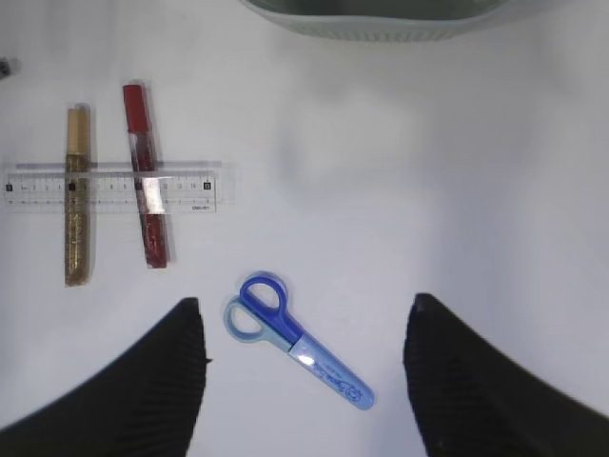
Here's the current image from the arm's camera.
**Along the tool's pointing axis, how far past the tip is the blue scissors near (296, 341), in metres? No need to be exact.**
Roughly 0.16 metres.

